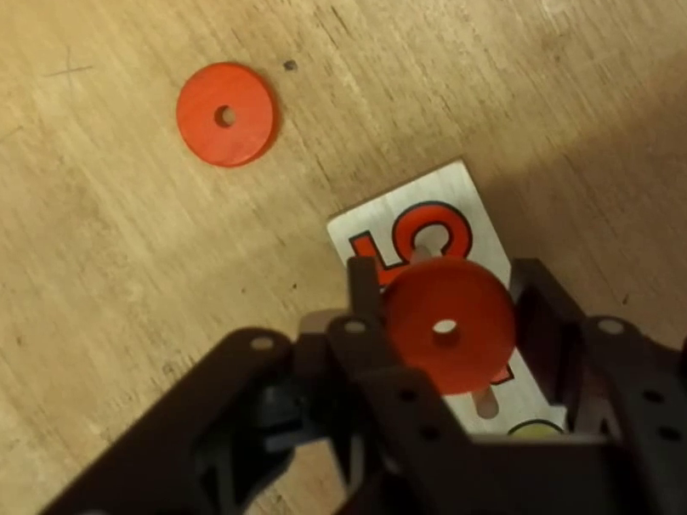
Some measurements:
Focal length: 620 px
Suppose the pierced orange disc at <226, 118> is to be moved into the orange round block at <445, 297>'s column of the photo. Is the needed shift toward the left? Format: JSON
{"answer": "no"}
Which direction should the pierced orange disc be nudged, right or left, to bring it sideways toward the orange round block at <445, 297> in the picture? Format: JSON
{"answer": "right"}
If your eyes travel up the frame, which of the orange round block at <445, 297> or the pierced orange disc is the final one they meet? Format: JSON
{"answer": "the pierced orange disc"}
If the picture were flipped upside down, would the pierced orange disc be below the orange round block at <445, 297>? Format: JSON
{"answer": "yes"}
